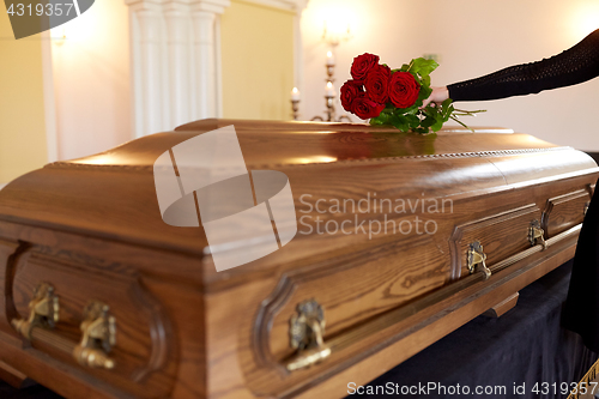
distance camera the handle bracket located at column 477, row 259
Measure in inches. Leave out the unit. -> 76.5
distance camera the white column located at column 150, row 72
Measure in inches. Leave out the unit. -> 189.9
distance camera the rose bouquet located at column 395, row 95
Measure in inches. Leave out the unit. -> 83.8
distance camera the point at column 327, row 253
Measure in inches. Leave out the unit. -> 59.1
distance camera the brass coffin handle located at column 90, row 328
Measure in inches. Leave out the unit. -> 56.6
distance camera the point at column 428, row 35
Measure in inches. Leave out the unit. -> 261.8
